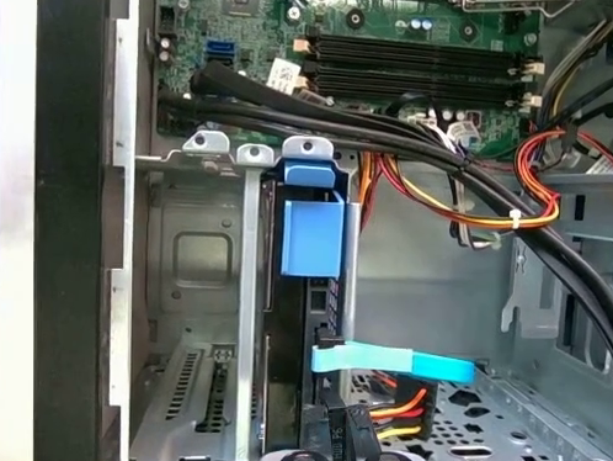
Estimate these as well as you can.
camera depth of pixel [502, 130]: 0.322 meters
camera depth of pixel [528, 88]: 0.307 meters
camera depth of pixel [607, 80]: 0.307 meters
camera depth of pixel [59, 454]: 0.149 meters
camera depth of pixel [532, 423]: 0.258 meters
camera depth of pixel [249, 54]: 0.294 meters
